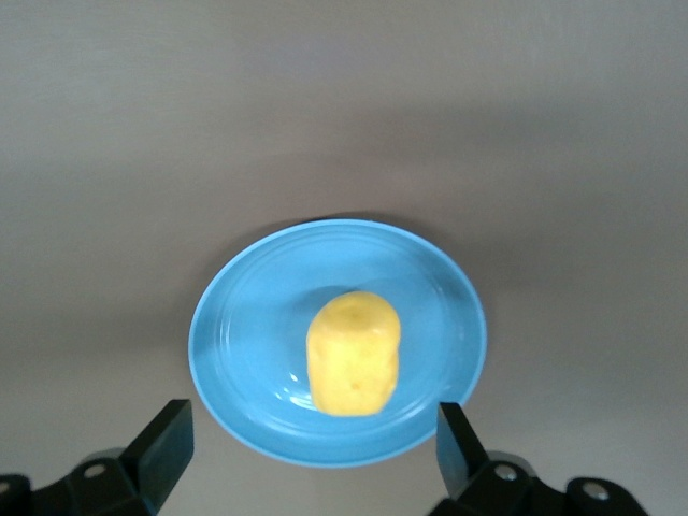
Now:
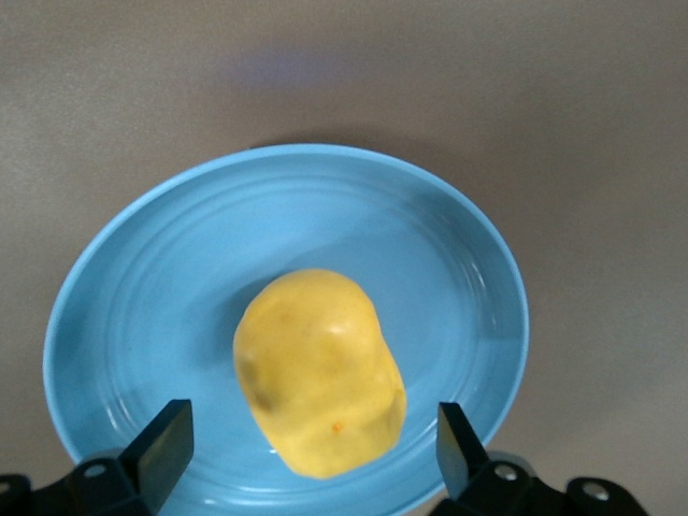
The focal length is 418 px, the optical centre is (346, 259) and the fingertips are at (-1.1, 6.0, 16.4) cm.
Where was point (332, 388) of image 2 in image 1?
[363, 363]
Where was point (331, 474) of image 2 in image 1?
[341, 415]
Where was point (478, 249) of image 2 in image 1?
[461, 299]
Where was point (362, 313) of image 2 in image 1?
[393, 326]
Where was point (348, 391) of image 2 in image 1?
[371, 367]
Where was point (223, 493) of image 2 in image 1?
[262, 416]
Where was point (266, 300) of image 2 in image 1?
[343, 302]
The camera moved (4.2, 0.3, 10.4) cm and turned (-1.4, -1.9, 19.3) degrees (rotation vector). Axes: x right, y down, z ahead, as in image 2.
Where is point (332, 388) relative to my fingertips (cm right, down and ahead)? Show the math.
In image 1: (363, 363)
Lens distortion: small
Without the rotation = (363, 363) rotated by (1.4, 1.9, -19.3) degrees = (408, 339)
Parallax in x = 408 - 332 = 76 px
Pixels from centre = 408 - 346 = 62 px
Depth = (focal length * move right - pixels from centre * move ahead) / parallax = (418 * 4.2 - 62 * 10.4) / 76 = (1755.6 - 644.8) / 76 = 1110.8 / 76 = 14.6 cm
Right of the camera = (x - centre x) * depth / focal length = (332 - 346) * 14.6 / 418 = -0.5 cm
Down from the camera = (y - centre y) * depth / focal length = (388 - 259) * 14.6 / 418 = 4.5 cm
Offset = (right, down, depth) - fingertips = (-0.5, 4.5, 14.6) - (-1.1, 6.0, 16.4) = (0.6, -1.5, -1.8) cm
Is that point where the fingertips would close? maybe
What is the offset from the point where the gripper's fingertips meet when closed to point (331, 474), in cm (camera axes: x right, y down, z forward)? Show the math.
In image 1: (341, 415)
Lens distortion: small
Without the rotation = (341, 415) rotated by (1.4, 1.9, -19.3) degrees = (404, 395)
Parallax in y = 395 - 474 = -79 px
Pixels from centre = 395 - 259 = 136 px
Depth = (focal length * move down - pixels from centre * move ahead) / parallax = (418 * 0.3 - 136 * 10.4) / (-79) = (125.4 - 1414.4) / (-79) = -1289 / (-79) = 16.3 cm
Right of the camera = (x - centre x) * depth / focal length = (331 - 346) * 16.3 / 418 = -0.6 cm
Down from the camera = (y - centre y) * depth / focal length = (474 - 259) * 16.3 / 418 = 8.4 cm
Offset = (right, down, depth) - fingertips = (-0.6, 8.4, 16.3) - (-1.1, 6.0, 16.4) = (0.5, 2.4, -0.1) cm
Is that point where the fingertips would close? no
